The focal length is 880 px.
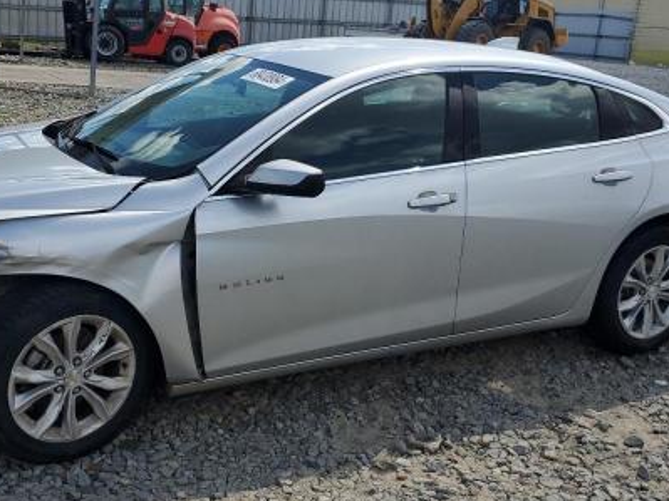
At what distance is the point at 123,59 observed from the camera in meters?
22.2

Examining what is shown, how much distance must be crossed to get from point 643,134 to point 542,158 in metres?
0.71

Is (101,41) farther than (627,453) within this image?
Yes

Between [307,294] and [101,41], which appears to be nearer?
[307,294]

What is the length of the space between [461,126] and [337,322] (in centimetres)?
108

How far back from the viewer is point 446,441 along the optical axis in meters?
3.80

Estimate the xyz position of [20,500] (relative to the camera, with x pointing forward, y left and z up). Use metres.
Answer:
(3.07, 1.12, -0.89)

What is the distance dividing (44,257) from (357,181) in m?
1.33

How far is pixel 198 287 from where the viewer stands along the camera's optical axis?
3.33 metres

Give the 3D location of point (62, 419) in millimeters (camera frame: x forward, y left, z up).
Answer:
(3247, 1022, -637)

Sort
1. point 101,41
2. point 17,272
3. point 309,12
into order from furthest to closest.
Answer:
point 309,12 > point 101,41 > point 17,272

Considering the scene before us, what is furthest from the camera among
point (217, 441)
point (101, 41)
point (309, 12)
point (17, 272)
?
point (309, 12)

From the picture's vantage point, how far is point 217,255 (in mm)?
3339

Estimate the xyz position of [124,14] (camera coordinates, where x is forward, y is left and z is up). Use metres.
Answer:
(21.77, 5.29, 5.97)

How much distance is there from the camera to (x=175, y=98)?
4.18m

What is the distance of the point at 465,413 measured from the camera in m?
4.04

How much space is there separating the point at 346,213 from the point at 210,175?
1.91ft

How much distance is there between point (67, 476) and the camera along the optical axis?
3232 millimetres

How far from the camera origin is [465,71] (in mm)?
4109

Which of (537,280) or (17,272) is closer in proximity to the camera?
(17,272)

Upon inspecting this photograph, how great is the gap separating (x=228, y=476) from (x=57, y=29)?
98.8 ft

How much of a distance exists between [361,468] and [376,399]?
0.57 meters

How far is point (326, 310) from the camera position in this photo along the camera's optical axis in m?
3.64
